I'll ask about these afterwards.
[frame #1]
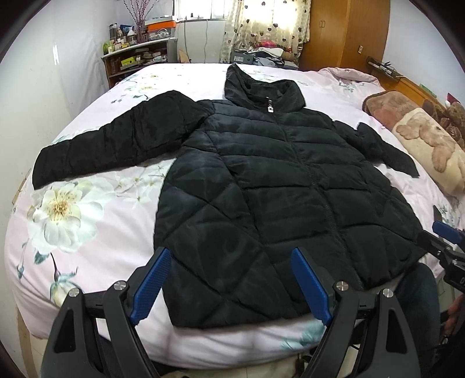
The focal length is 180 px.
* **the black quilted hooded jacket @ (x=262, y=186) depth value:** 26.0cm
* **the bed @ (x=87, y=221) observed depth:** 21.3cm
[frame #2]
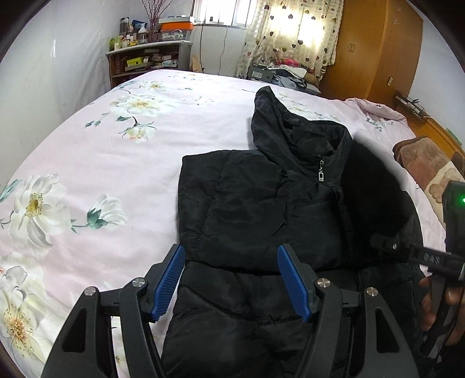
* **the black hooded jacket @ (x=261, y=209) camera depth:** 20.9cm
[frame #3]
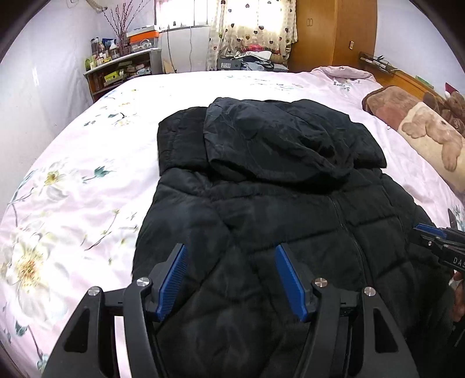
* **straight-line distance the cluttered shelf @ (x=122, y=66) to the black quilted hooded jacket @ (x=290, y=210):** 196.6cm
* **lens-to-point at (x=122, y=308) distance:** 5.9cm
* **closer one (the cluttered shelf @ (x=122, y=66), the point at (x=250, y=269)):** the point at (x=250, y=269)
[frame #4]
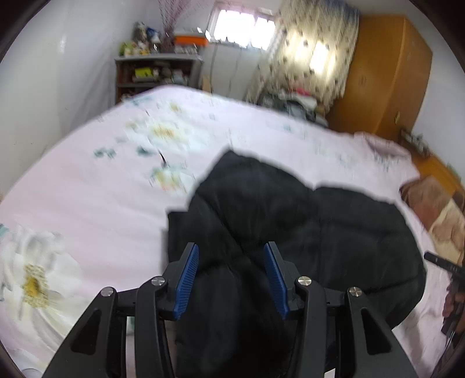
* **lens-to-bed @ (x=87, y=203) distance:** 17.7cm
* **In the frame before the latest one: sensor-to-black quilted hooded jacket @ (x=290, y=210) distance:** 20.3cm
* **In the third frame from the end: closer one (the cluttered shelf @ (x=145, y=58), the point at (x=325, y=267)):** the point at (x=325, y=267)
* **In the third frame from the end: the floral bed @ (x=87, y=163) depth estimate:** 24.1cm
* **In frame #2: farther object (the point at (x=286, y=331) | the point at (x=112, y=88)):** the point at (x=112, y=88)
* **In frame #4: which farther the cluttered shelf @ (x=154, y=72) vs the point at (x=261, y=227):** the cluttered shelf @ (x=154, y=72)
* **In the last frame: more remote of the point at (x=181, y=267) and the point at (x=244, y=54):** the point at (x=244, y=54)
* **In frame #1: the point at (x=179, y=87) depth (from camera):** 57.9cm
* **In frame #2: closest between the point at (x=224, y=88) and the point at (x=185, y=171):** the point at (x=185, y=171)
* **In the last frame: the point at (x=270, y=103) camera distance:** 140.8cm
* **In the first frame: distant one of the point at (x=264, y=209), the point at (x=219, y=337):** the point at (x=264, y=209)
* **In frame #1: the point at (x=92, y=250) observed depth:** 18.9cm
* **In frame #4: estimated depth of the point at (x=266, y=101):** 140.7cm
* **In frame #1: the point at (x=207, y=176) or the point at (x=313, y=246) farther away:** the point at (x=207, y=176)
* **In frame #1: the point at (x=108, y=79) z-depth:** 119.0cm
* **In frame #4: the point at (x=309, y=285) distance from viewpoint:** 7.0cm
